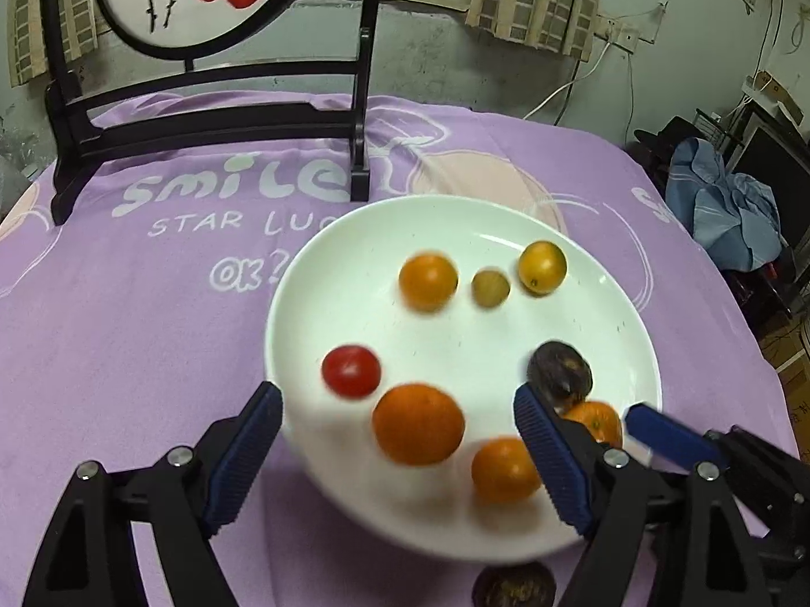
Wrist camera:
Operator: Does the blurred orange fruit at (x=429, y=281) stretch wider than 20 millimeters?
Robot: yes
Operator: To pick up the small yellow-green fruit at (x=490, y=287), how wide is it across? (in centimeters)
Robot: about 2.7 centimeters
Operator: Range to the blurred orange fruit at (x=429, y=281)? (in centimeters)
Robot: about 21.3 centimeters
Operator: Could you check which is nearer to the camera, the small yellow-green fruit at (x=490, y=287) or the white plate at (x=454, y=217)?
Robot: the small yellow-green fruit
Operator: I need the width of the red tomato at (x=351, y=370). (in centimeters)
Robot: about 3.0 centimeters
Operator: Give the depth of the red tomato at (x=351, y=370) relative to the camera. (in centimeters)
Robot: about 17.3 centimeters
